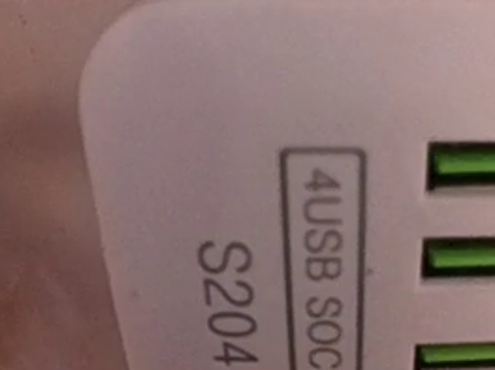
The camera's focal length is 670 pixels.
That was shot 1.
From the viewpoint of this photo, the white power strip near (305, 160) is 0.05 m away.
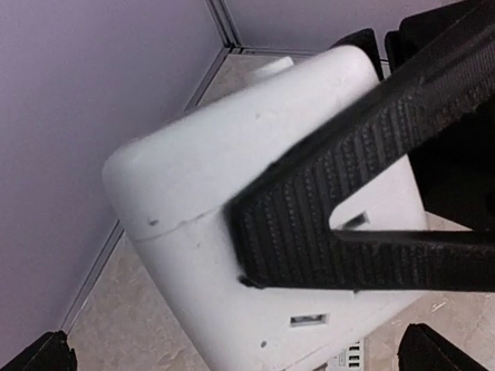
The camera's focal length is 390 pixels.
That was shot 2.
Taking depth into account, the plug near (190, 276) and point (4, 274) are 0.62 m apart.
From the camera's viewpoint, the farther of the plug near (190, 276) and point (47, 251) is point (47, 251).
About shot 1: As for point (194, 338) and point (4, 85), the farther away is point (4, 85).
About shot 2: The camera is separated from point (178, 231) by 0.06 m.
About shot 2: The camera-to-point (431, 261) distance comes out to 0.06 m.
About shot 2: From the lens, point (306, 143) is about 0.06 m away.
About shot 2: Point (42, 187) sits 0.58 m from the camera.
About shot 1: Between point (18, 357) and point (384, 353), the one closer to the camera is point (384, 353).
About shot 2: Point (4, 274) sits 0.54 m from the camera.
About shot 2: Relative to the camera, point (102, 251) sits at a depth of 0.71 m.
